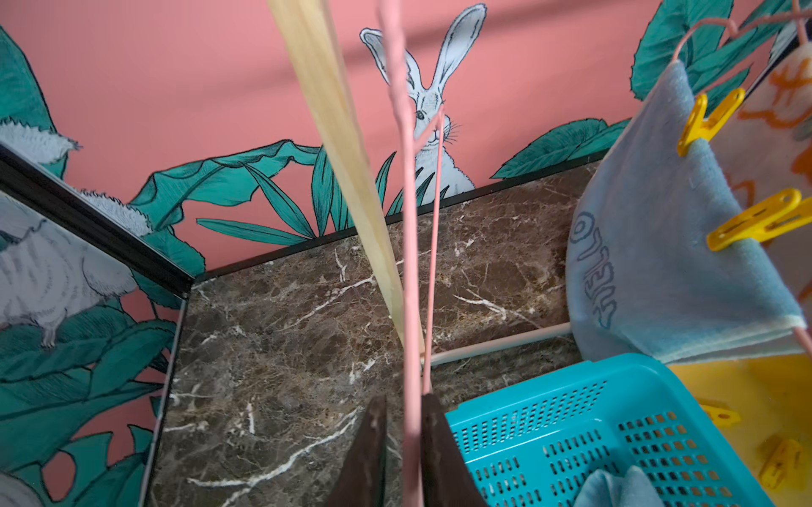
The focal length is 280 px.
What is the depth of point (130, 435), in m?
0.403
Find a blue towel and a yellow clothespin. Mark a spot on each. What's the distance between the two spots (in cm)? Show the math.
Blue towel: at (664, 298), depth ~ 24.8 cm
Yellow clothespin: at (700, 129), depth ~ 23.1 cm
Offset across the image ~ 13.3 cm
Depth offset = 24.8 - 23.1 = 1.7 cm
Distance = sqrt(offset across the image**2 + depth offset**2) = sqrt(13.3**2 + 1.7**2) = 13.4 cm
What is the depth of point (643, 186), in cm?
29.3
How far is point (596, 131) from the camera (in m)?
0.555
